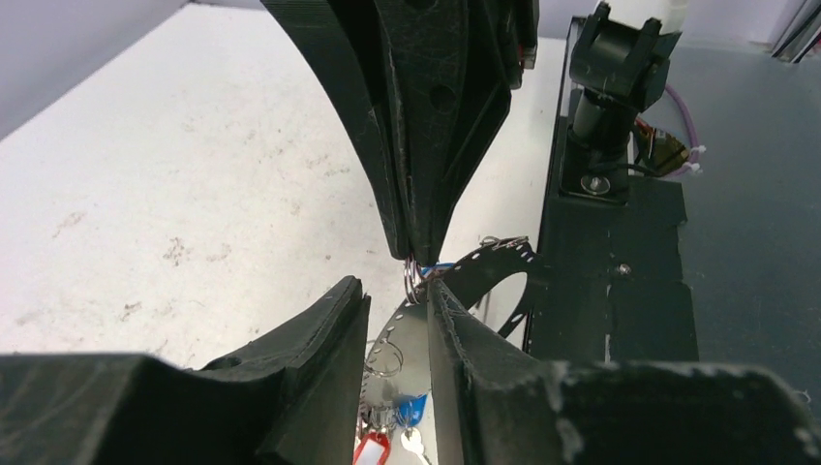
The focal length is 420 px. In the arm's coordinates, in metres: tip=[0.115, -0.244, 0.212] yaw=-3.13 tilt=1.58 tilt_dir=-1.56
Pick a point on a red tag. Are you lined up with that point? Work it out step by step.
Red tag: at (372, 443)
Spot straight below the gripper: (409, 437)
Gap right in the picture ≈ -0.026 m
Gap up in the picture ≈ -0.006 m
Picture right, in the arm's axes = (cos(yaw), sin(yaw)) = (cos(-3.13), sin(-3.13)) = (-1.000, -0.012)
Picture up, in the arm's axes = (-sin(yaw), cos(yaw)) = (0.012, -1.000)
Move = gap right × picture right + gap up × picture up = -0.026 × (-1.000, -0.012) + (-0.006) × (0.012, -1.000) = (0.026, 0.006) m
Goal = tip + move = (0.115, -0.244) + (0.026, 0.006) = (0.141, -0.238) m
Distance to move = √(0.026² + 0.006²) = 0.027 m
Lined up (within 0.02 m)? 0.027 ≥ 0.02, so no
